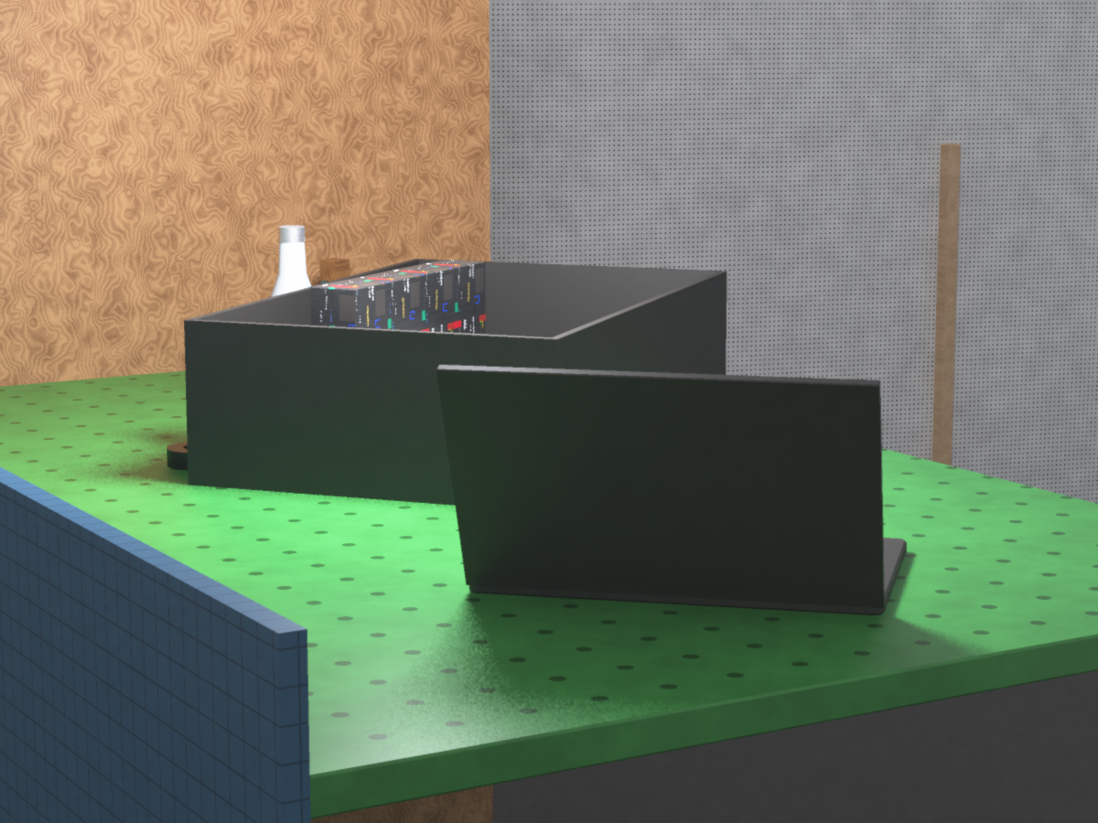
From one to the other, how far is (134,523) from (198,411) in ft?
0.64

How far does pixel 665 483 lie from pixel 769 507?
0.276 ft

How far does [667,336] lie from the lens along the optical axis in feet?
8.72

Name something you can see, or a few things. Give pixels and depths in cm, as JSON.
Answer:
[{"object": "cube", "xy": [334, 269], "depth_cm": 319.6}]

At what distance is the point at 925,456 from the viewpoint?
5480mm

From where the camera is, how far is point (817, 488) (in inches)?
75.01

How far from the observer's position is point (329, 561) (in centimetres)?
214.7

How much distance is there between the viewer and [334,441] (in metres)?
2.41

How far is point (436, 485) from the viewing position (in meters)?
2.38

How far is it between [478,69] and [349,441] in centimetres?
109.5

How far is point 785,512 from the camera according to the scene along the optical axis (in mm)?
1924

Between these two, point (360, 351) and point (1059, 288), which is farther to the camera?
point (1059, 288)

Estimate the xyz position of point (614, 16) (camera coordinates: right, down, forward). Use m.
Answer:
(0.138, -0.833, 5.110)

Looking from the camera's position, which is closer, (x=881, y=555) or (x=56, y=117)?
(x=881, y=555)

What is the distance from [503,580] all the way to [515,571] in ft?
0.05

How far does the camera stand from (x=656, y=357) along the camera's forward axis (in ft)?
8.61

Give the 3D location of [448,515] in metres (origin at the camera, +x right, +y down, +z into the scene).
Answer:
(-0.096, 0.100, 2.337)

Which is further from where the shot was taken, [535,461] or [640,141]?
[640,141]
